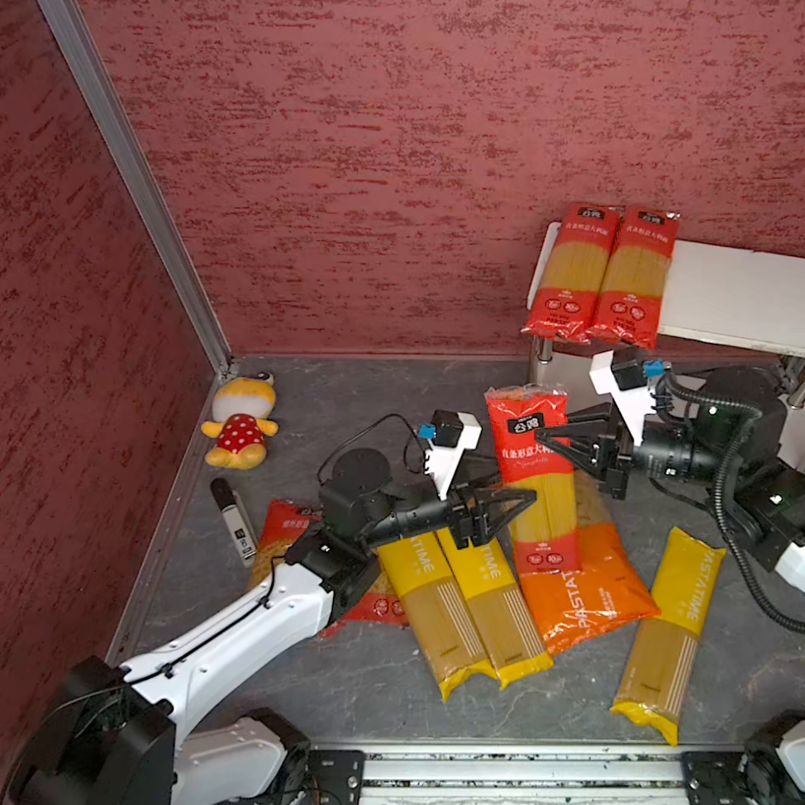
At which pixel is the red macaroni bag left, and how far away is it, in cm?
(375, 601), 87.2 cm
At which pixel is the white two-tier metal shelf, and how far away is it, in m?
(794, 311), 1.327 m
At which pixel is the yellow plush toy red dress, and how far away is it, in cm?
(241, 425), 104.4 cm
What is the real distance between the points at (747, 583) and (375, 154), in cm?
78.9
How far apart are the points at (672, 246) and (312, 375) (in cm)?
72.2
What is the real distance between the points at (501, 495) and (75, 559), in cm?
62.0
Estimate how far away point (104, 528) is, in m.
0.89
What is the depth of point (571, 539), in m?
0.73
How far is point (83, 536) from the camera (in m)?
0.85
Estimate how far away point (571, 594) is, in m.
0.88
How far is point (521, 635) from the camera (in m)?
0.84
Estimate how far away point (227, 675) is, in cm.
48.0
